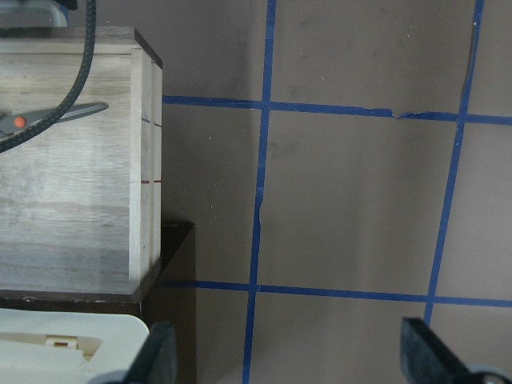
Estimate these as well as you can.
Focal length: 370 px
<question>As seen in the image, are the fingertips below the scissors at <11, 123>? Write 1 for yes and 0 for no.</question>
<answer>1</answer>
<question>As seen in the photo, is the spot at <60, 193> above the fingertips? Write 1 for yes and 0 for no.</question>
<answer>1</answer>
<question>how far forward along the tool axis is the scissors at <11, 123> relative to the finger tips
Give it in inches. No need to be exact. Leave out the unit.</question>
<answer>8</answer>
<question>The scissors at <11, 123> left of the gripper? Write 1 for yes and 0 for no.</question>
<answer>1</answer>
